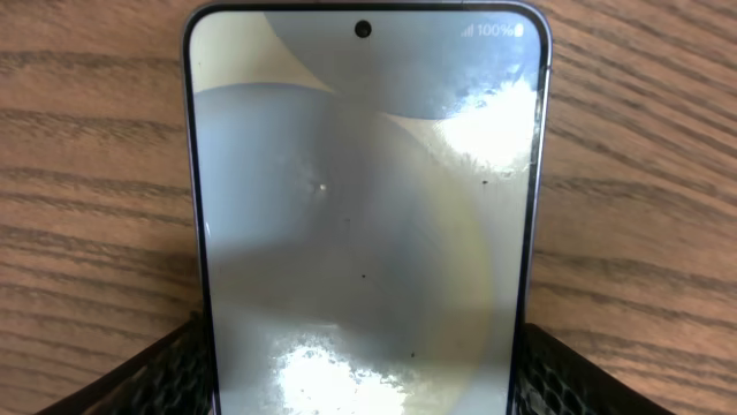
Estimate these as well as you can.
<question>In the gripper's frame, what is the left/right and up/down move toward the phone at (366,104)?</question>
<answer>right: 0.000 m, up: 0.058 m</answer>
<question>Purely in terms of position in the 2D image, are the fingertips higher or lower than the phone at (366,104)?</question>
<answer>lower</answer>
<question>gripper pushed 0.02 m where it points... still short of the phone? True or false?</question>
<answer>false</answer>
